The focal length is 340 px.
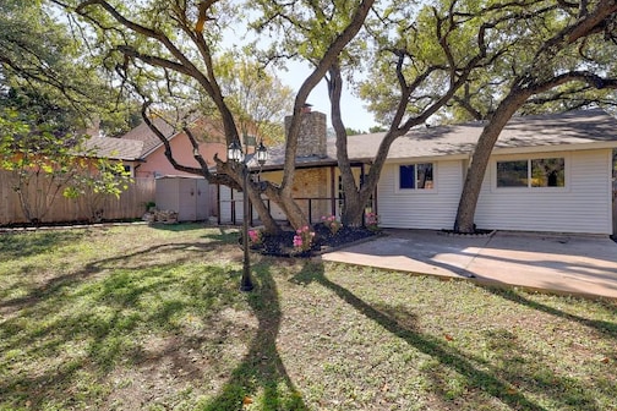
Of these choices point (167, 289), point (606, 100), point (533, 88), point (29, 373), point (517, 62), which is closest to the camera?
point (29, 373)

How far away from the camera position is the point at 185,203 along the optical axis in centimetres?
1497

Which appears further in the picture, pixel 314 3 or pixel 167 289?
pixel 314 3

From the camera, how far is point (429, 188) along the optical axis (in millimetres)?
10400

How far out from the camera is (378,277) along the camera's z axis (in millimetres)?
5578

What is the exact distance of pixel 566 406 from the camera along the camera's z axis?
229 centimetres

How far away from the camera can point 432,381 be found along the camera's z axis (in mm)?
2675

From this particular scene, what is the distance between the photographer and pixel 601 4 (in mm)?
6879

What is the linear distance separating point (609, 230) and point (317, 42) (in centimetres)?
854

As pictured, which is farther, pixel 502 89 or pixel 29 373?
pixel 502 89

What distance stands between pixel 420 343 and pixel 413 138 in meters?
9.73

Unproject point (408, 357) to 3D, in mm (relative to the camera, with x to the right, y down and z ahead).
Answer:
(888, 1348, 3034)

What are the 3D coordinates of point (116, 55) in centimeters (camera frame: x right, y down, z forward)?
(-519, -408, 950)

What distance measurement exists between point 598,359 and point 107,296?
5685 mm

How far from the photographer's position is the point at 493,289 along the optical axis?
4.75 metres

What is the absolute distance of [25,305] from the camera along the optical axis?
4.66m

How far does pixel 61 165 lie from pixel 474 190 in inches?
363

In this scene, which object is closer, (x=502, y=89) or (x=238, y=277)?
(x=238, y=277)

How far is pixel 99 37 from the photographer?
30.5ft

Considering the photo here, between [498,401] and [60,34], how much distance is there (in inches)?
470

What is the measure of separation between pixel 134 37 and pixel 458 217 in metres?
10.2

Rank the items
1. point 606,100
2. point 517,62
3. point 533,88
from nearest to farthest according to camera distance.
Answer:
point 533,88 < point 517,62 < point 606,100

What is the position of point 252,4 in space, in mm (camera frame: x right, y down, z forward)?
(-1543, -5647, 9615)
